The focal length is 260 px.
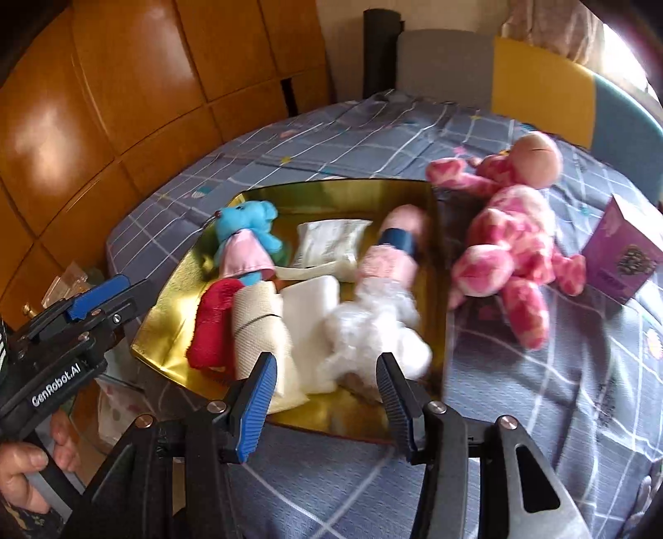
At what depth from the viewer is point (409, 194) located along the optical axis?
285mm

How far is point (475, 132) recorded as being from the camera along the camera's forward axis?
455 millimetres

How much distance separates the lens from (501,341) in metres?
0.19

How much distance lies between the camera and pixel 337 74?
3.354 feet

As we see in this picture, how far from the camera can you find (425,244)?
0.24 m

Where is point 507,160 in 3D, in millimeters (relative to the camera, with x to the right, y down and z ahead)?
(235, -167, 235)

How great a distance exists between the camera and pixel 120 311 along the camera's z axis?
11.0cm

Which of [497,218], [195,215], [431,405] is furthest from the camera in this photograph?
[195,215]

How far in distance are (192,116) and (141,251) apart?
0.63m

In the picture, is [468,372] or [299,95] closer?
[468,372]

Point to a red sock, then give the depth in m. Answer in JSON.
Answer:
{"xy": [211, 328], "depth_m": 0.209}

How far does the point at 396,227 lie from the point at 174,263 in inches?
13.08

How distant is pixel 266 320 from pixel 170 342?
15.3 cm

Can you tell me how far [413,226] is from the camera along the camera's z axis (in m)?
0.24

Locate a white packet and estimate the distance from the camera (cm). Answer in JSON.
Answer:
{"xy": [327, 245], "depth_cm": 25.4}

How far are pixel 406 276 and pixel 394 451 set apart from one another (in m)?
0.14

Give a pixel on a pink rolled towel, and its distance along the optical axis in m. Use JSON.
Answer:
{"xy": [394, 253], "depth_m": 0.217}

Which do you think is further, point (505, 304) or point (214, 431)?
point (505, 304)

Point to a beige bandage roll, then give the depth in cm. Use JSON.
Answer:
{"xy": [259, 332], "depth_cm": 18.2}

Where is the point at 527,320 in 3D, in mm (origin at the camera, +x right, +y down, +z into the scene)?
(164, 25, 158)

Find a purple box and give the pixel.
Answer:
[622,257]

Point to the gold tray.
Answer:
[439,290]

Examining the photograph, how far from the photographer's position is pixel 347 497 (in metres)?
0.14
